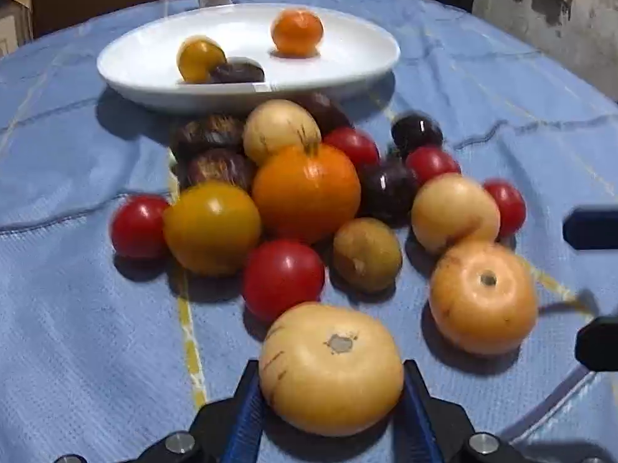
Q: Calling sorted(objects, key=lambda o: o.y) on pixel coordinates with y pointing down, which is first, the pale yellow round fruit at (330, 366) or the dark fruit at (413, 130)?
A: the dark fruit
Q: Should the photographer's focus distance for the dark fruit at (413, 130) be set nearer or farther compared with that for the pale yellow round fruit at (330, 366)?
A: farther
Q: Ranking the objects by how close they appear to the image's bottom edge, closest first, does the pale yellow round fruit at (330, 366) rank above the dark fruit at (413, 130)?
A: yes
